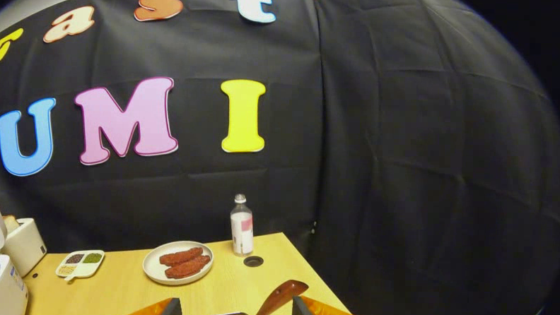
i need the depth for the small bottle at (x=241, y=226)
Round it.
Answer:
About 23 inches.
The spot at (x=102, y=282) is it farther from camera than the spot at (x=119, y=244)?
Answer:
Nope.
Tell me the distance between the camera and the yellow wooden table at (x=122, y=291). Round it.
Answer:
About 14 inches.
If you measured from the camera, would the spot at (x=152, y=272) or the spot at (x=399, y=186) be closer?
Answer:
The spot at (x=152, y=272).
What is the direct line distance between the small bottle at (x=241, y=226) and the spot at (x=232, y=122)? Round it.
Answer:
About 17 inches.
How far away does the spot at (x=70, y=126) sit from the point where this was shot? Round it.
Answer:
About 21 inches.
Tell me which of the spot at (x=232, y=122) and the spot at (x=167, y=137) sits nearer to the lens.
Answer:
The spot at (x=167, y=137).
Give an estimate of the distance between the spot at (x=102, y=282) and the spot at (x=119, y=244). Round it.
Answer:
About 11 inches.
